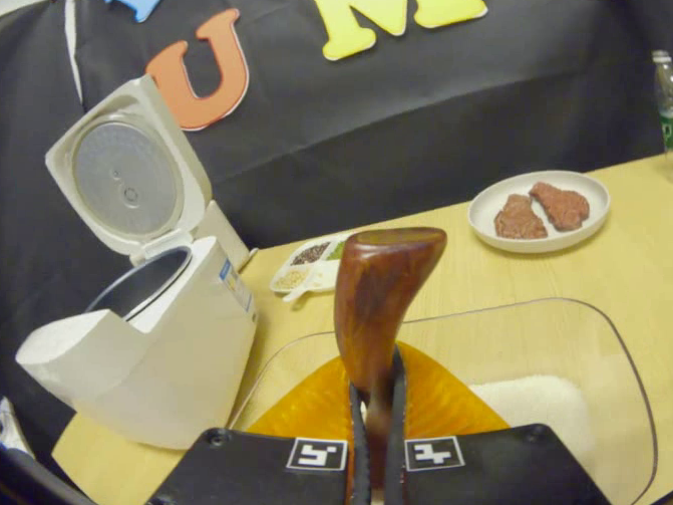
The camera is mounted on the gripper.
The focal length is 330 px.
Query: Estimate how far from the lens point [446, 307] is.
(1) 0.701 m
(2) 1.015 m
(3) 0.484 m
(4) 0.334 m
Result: 4
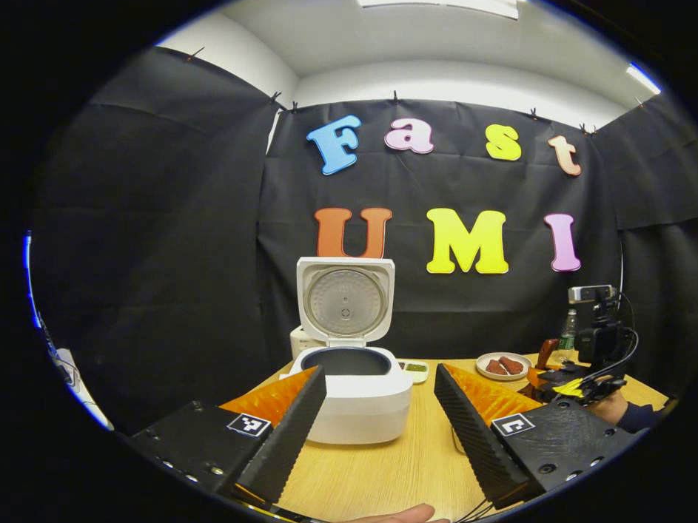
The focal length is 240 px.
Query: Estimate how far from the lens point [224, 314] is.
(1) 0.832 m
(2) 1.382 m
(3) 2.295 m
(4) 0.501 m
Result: 1
